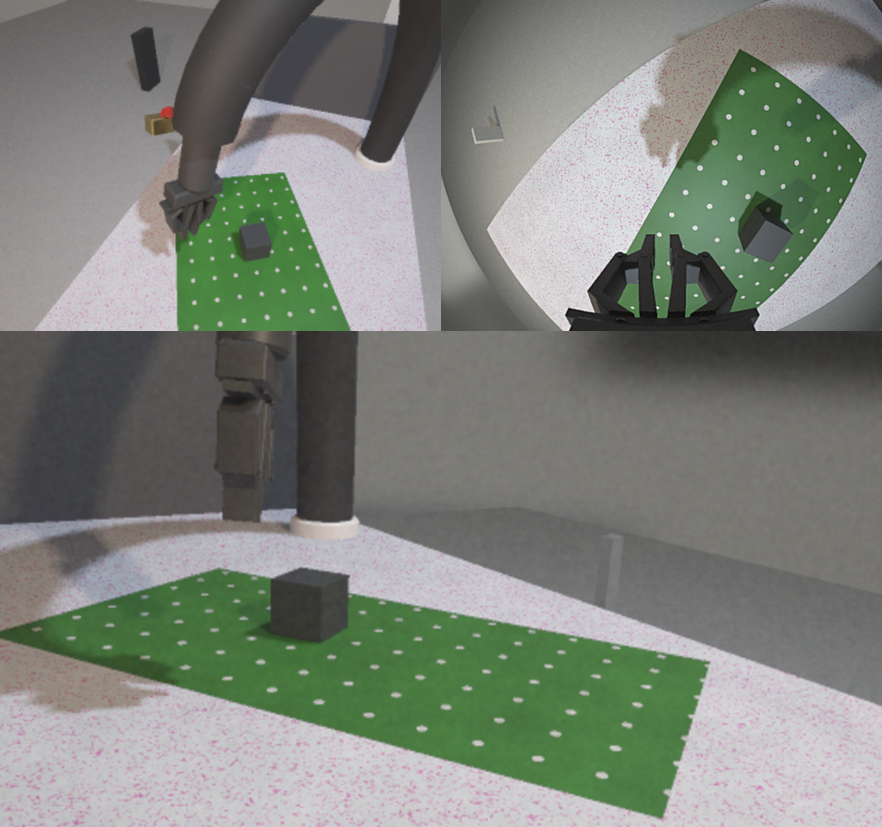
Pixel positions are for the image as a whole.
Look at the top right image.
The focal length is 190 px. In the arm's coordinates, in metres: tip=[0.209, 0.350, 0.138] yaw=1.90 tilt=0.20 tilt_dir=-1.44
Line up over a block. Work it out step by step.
Block: at (764, 235)
Going straight down, the gripper lands at: (678, 200)
Offset right in the picture: about 0.105 m
Offset up in the picture: about -0.023 m
Picture right, in the arm's axes = (cos(yaw), sin(yaw)) = (cos(1.90), sin(1.90)) = (-0.323, 0.946)
Picture up, in the arm's axes = (-sin(yaw), cos(yaw)) = (-0.946, -0.323)
Move = offset right * picture right + offset up * picture up = 0.105 * (-0.323, 0.946) + (-0.023) * (-0.946, -0.323) = (-0.012, 0.107) m
New position = tip + move = (0.209, 0.350) + (-0.012, 0.107) = (0.197, 0.457) m
Distance to move = sqrt((-0.012)^2 + 0.107^2) = 0.108 m
Lined up before the move (within 0.02 m)? 0.108 >= 0.02, so no
